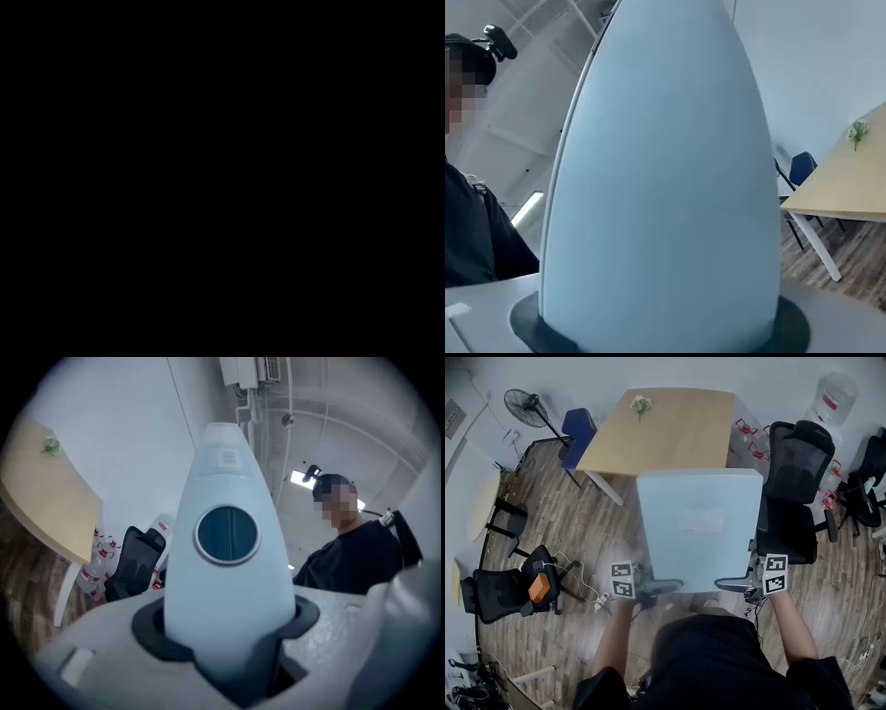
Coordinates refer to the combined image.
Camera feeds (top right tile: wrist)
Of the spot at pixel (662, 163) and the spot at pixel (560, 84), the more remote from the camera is the spot at pixel (560, 84).
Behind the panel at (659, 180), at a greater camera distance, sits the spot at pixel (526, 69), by 1.79 metres.
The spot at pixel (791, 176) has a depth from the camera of 1.75 metres.
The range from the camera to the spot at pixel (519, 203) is 3.30 metres.
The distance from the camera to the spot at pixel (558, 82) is 2.44 metres.
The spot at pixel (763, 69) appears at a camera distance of 1.59 metres.
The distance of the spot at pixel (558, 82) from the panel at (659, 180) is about 3.44 metres.
